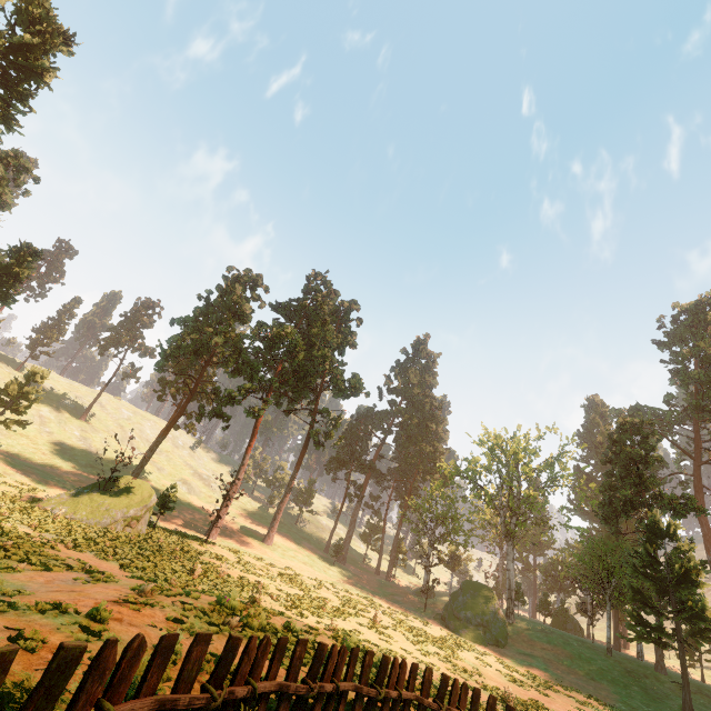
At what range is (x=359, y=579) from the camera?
49.6 meters

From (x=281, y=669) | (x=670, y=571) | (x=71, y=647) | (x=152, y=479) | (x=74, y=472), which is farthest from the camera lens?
(x=152, y=479)

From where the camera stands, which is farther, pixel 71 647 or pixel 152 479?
pixel 152 479

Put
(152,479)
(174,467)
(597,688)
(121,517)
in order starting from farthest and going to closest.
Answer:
1. (174,467)
2. (152,479)
3. (597,688)
4. (121,517)

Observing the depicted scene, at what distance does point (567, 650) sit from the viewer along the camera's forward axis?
33.7 metres

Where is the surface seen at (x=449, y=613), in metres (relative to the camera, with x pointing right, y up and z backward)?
(9.69, -26.66, -36.69)

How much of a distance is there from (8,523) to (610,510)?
4830cm

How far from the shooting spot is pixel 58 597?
25.8 feet

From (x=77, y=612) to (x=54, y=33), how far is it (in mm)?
43182

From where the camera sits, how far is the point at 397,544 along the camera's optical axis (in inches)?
2286

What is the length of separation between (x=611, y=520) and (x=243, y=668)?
4495cm

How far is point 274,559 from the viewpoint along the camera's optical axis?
38.6m

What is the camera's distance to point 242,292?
43.7 metres

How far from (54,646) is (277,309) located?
47362 mm

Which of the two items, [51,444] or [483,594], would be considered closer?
[483,594]

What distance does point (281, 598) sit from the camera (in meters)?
22.1

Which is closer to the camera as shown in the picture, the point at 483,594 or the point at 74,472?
the point at 483,594

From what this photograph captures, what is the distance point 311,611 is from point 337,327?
40131 mm

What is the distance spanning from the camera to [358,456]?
65.1 meters

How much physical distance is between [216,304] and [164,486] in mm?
29544

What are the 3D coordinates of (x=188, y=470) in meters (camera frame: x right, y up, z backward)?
(-31.19, -21.45, -66.31)

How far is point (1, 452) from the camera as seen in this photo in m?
37.5

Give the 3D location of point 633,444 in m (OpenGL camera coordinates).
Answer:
(30.97, -9.95, -39.56)
